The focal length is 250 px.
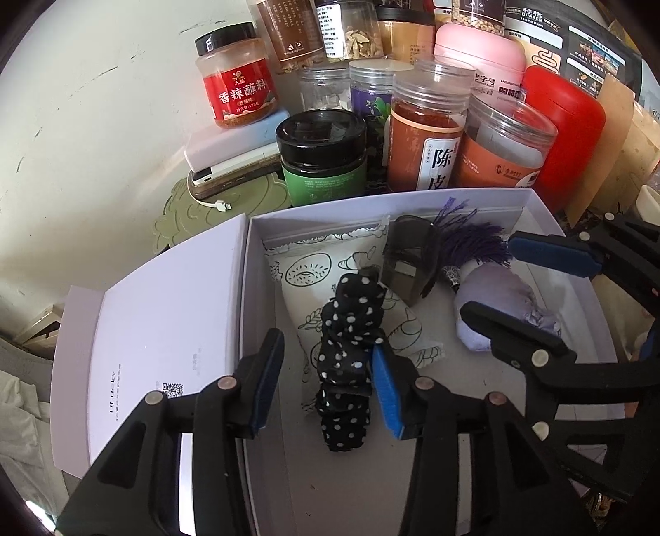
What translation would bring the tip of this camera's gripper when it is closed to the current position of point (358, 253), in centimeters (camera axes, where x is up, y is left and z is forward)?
(4.2, -1.8, 1.1)

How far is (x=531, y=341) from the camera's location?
0.070 m

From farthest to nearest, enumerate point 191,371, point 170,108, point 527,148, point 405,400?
1. point 170,108
2. point 527,148
3. point 191,371
4. point 405,400

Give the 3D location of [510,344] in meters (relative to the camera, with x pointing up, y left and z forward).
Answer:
(-0.032, -0.074, 0.079)

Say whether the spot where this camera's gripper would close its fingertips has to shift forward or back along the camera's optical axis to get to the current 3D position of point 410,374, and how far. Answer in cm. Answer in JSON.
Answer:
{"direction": "back", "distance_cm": 4.6}

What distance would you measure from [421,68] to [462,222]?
0.141m

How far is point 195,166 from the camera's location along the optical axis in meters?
0.233

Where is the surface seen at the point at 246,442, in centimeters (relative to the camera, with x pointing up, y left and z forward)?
(-7.6, 3.4, 8.6)

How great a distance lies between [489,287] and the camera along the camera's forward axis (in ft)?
0.457

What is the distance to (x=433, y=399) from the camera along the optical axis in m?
0.069

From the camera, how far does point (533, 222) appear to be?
6.22 inches

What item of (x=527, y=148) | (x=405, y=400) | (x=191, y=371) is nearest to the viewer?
(x=405, y=400)

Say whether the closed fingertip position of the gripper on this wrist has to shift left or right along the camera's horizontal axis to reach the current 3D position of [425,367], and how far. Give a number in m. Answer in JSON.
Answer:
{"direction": "right", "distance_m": 0.064}

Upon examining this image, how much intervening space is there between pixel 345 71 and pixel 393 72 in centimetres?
5.8

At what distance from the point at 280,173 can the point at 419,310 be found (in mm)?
205

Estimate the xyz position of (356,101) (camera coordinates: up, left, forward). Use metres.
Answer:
(0.148, -0.027, 0.193)

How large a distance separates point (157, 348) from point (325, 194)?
165 mm

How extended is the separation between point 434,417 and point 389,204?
0.130 meters

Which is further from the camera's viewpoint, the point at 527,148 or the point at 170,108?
the point at 170,108

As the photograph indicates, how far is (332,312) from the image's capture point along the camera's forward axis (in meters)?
0.111

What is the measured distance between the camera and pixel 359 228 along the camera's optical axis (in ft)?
0.543

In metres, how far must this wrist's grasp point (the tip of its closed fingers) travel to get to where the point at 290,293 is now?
0.029

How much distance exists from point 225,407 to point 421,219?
6.14 inches

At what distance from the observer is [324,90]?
0.216m

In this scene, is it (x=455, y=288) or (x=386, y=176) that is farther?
(x=386, y=176)

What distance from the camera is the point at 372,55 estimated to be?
0.583 feet

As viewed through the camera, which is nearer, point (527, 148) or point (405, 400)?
point (405, 400)
